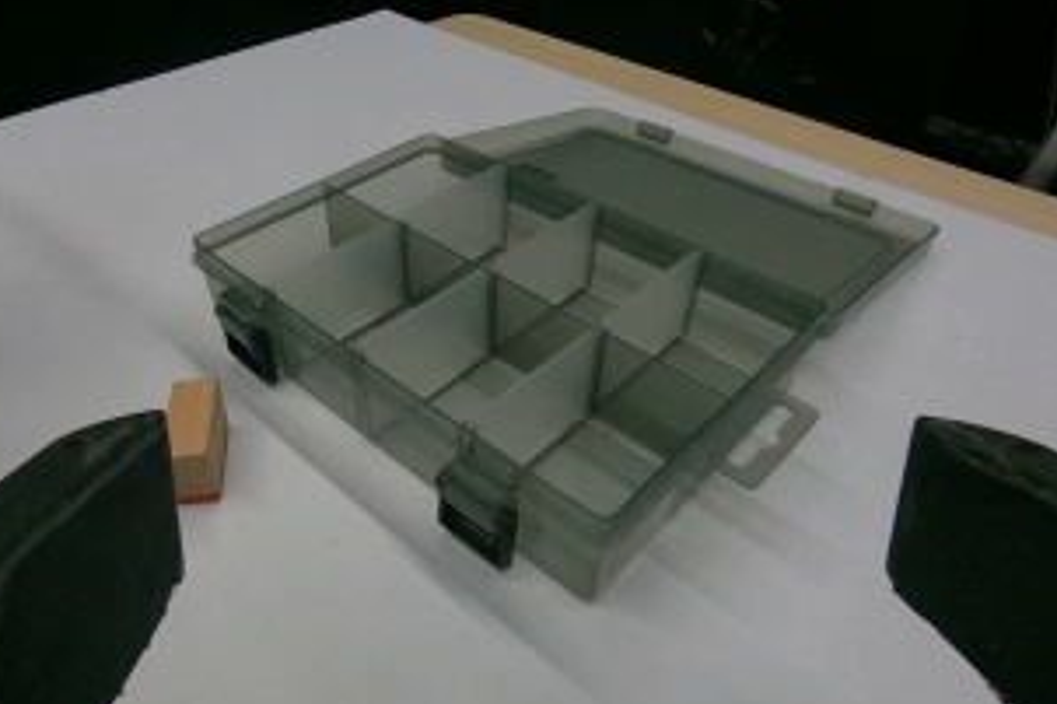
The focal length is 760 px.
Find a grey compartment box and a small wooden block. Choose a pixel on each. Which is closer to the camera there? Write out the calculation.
Grey compartment box: at (663, 253), depth ≈ 29.5 cm
Small wooden block: at (194, 404), depth ≈ 24.7 cm
Comparison: 24.7 < 29.5
Answer: small wooden block
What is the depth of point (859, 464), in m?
0.260
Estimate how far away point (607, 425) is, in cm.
27.0
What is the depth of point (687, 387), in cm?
23.4
